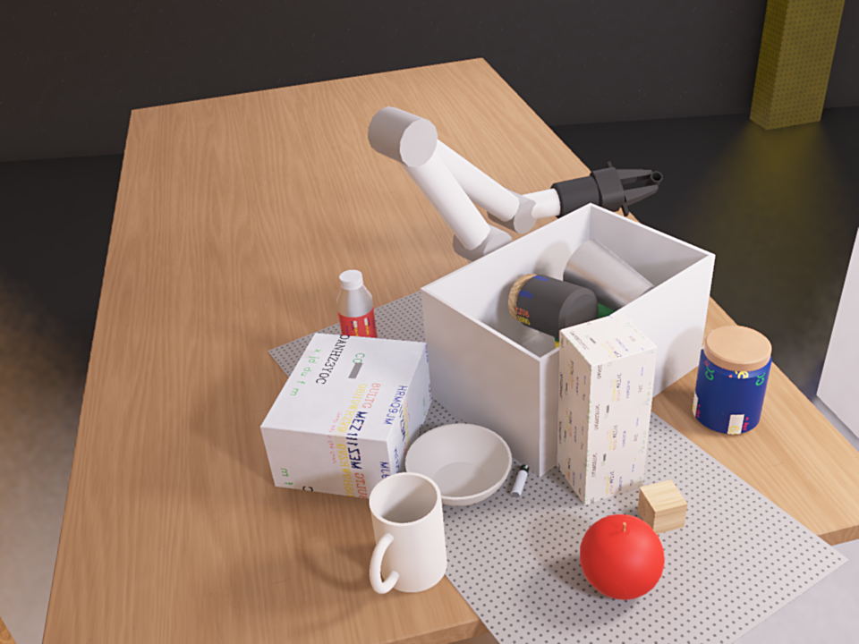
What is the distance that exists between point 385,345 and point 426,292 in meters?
0.09

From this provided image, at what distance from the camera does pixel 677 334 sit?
1.04 metres

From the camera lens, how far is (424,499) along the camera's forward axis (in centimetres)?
86.6

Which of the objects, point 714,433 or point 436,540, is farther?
point 714,433

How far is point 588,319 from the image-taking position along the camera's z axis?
103.2 cm

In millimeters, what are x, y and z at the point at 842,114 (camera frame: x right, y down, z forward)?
(1857, -935, 3769)

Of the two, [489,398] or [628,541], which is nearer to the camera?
[628,541]

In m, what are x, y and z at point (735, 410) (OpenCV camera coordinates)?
(0.357, 0.104, 0.980)

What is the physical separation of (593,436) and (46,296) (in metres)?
2.61

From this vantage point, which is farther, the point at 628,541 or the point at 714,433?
the point at 714,433

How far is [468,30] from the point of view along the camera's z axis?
3.65 metres

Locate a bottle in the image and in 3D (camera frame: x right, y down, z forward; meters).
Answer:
[355,307], at (-0.099, -0.020, 1.129)

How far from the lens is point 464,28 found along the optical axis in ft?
11.96

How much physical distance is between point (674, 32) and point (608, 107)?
42.0cm

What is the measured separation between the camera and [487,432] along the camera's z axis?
0.99 m

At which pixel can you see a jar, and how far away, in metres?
[732, 379], 0.955 metres

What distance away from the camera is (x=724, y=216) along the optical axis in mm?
3088

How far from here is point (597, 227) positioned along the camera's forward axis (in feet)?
3.79

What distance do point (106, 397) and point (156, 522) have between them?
0.27 m
